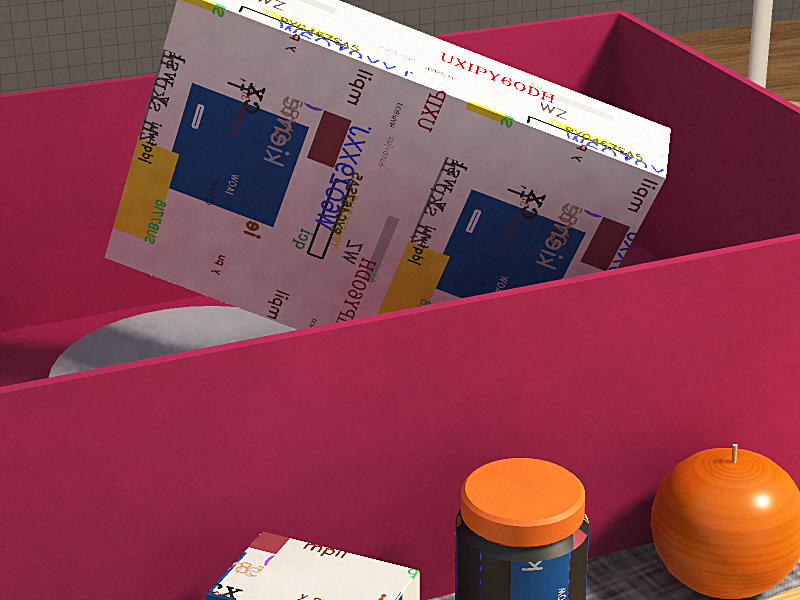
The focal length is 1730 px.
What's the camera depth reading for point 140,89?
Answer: 1154 mm.
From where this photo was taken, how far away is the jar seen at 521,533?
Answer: 801 mm.
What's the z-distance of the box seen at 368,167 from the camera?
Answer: 980 mm.
